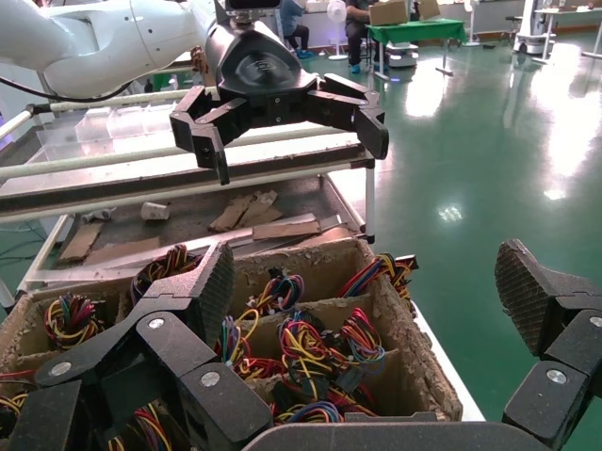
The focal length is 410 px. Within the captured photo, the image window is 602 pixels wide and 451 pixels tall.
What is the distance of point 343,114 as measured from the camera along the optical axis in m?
0.302

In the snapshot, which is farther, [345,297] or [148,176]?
[148,176]

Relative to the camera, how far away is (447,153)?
10.208ft

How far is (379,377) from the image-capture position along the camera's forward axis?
39.1cm

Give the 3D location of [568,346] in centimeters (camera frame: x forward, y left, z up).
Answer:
(8.6, -6.0, -2.7)

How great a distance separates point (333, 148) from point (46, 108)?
115.7 centimetres

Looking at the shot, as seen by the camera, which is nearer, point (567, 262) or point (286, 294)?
point (286, 294)

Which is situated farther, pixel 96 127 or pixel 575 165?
pixel 575 165

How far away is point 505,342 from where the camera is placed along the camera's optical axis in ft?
5.088

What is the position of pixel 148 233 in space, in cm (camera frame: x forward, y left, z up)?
(158.7, 56.5, -2.9)

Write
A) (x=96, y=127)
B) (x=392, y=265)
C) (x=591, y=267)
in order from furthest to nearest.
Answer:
(x=591, y=267)
(x=96, y=127)
(x=392, y=265)

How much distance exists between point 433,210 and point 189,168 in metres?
1.688

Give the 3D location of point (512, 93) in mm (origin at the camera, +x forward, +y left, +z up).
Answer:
(4217, -2262, 1415)

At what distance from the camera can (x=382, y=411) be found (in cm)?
40.2

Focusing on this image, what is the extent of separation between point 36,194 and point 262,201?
0.770 m

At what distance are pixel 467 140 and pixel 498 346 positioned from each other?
2188 mm

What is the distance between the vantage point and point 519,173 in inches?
106.88

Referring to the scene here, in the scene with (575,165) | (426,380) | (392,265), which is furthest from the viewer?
(575,165)

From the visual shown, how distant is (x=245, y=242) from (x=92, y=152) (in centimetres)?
54.1

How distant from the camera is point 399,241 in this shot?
2210 millimetres

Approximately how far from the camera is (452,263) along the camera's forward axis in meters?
2.001

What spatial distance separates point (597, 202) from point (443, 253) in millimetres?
1103

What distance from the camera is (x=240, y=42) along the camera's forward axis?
1.077 feet
